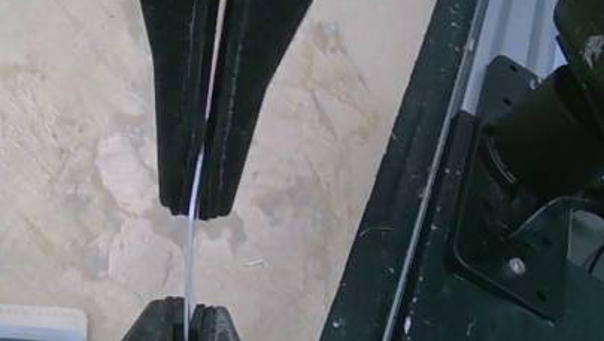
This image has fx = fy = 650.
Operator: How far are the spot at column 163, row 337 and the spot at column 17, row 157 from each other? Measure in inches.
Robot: ~7.6 inches
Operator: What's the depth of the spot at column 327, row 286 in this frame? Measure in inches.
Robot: The depth is 12.2 inches.
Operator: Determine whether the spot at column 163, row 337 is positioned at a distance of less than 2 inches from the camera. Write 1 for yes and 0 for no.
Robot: 0
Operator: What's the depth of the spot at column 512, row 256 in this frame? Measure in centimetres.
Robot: The camera is 36.4 centimetres from the spot at column 512, row 256.
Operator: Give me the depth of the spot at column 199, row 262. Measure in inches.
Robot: 11.2 inches, roughly.
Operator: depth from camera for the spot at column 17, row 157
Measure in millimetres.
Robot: Close to 271 millimetres.
